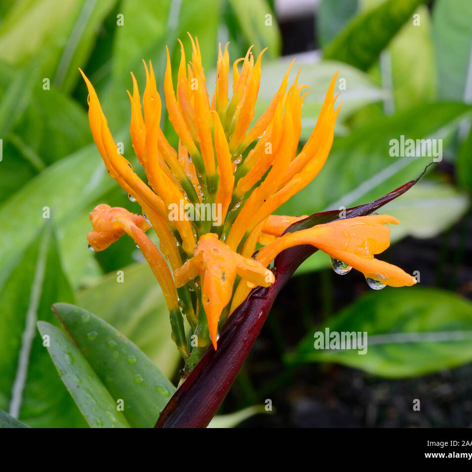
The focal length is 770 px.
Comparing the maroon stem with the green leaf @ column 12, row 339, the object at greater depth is the green leaf.
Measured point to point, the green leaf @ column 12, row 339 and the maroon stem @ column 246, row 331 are 7.2 inches apart.
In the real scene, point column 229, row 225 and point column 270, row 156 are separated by 1.2 inches, point to point.
